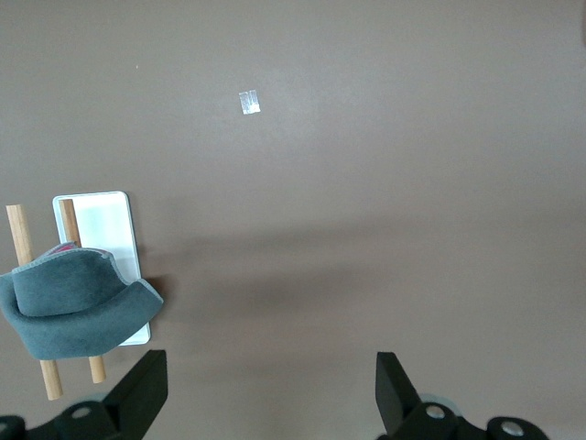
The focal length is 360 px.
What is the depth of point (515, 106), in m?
0.514
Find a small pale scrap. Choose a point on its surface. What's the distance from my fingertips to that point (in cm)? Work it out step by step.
Where the fingertips would meet: pixel (273, 358), depth ≈ 16.4 cm
Small pale scrap: pixel (249, 100), depth ≈ 50.4 cm
Ahead = object depth − fingertip depth = 50.4 − 16.4 = 34.0 cm
Right of the fingertips ≈ -5.6 cm
Down from the fingertips ≈ -23.8 cm
Distance = √(ahead² + right² + down²) = √(34.0² + (-5.6)² + (-23.8)²) = 41.9 cm
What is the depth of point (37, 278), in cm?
40.5
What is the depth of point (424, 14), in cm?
48.9
